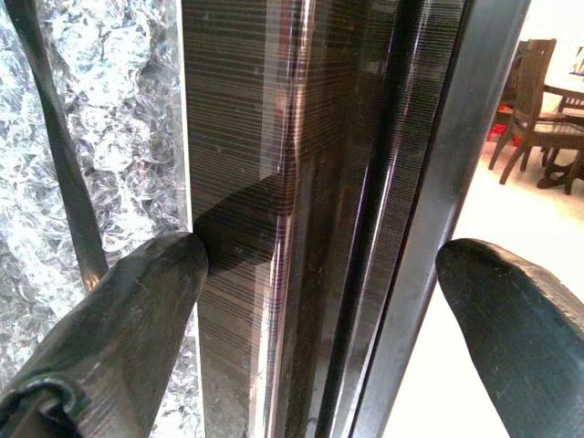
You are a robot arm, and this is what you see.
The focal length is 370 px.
The range from the camera to the spot at (292, 134) is 7.6cm.
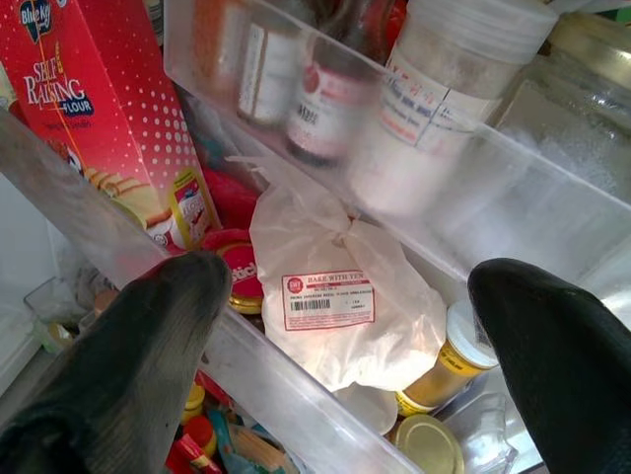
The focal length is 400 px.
The range from the camera to the spot at (425, 116) is 14.0cm.
